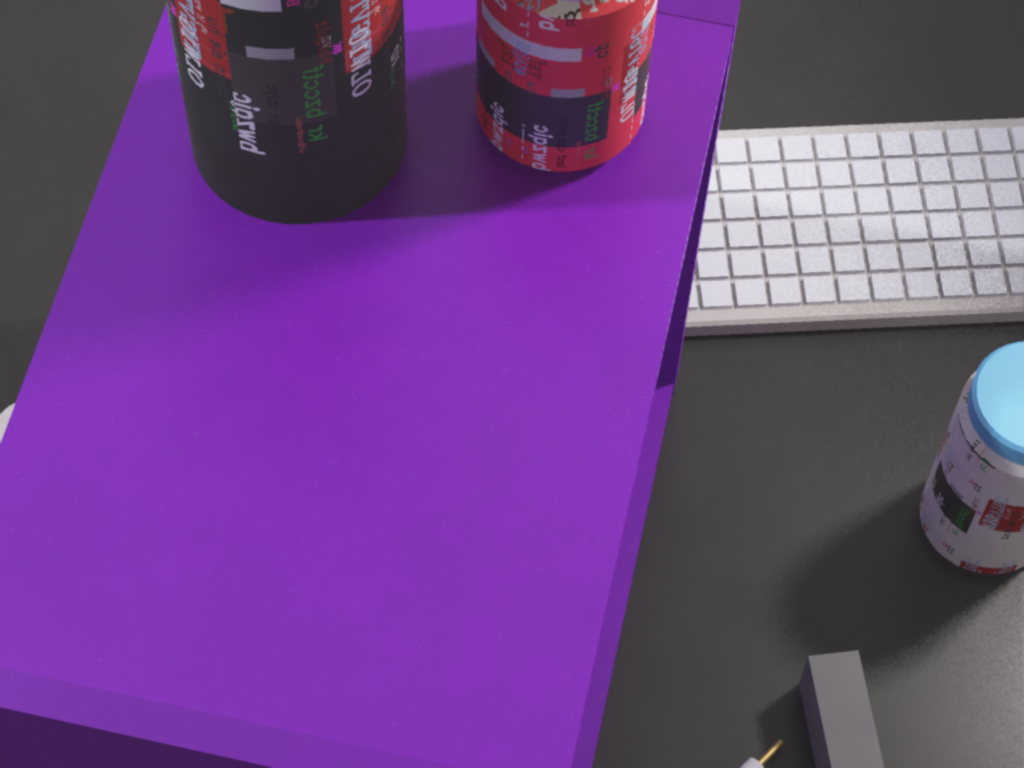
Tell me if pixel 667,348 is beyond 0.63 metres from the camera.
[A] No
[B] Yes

[B] Yes

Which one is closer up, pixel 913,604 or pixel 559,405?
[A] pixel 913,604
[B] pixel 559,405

[B] pixel 559,405

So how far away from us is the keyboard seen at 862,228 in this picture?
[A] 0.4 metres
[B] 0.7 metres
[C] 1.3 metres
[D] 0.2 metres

[C] 1.3 metres

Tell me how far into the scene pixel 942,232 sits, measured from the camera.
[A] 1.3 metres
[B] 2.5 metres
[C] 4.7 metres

[A] 1.3 metres

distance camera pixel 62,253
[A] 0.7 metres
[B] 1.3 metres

[B] 1.3 metres

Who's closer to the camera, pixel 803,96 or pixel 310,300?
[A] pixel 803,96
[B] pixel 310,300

[B] pixel 310,300

